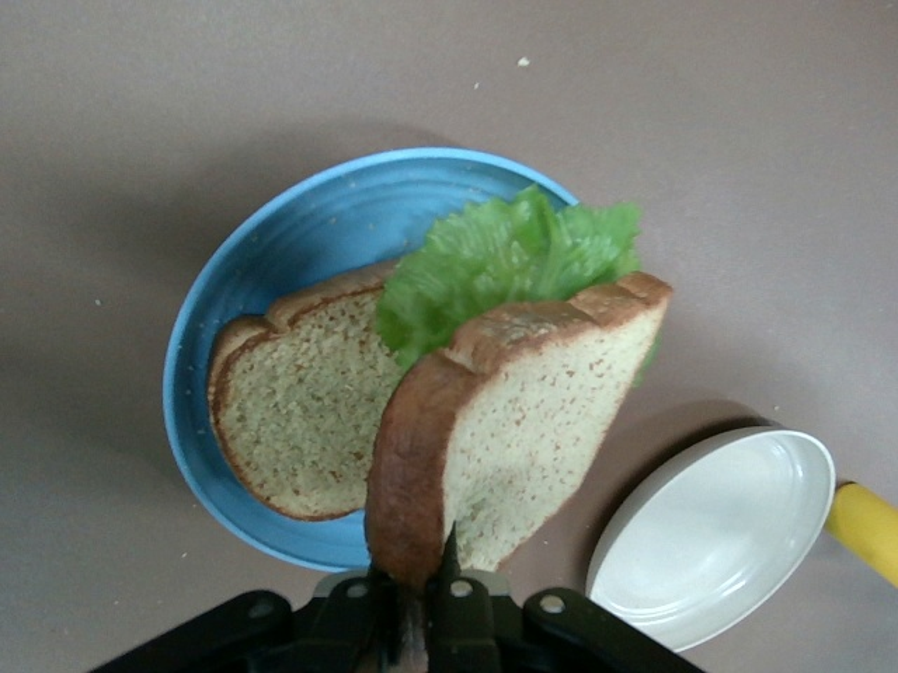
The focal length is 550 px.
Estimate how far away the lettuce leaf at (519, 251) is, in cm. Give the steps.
Physical span ≈ 9.2 cm
Opposite edges: (378, 311), (632, 204)
Apparent span = √((632 − 378)² + (311 − 204)²) = 276 px
Distance = focal length × physical span / apparent span = 550 × 9.2 / 276 = 18.3 cm
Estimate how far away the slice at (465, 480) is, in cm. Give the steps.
Physical span ≈ 8.4 cm
Opposite edges: (412, 585), (557, 302)
Apparent span = √((557 − 412)² + (585 − 302)²) = 318 px
Distance = focal length × physical span / apparent span = 550 × 8.4 / 318 = 14.5 cm
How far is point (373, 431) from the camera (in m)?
0.237
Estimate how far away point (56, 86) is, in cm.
16.7
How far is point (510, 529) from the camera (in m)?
0.169
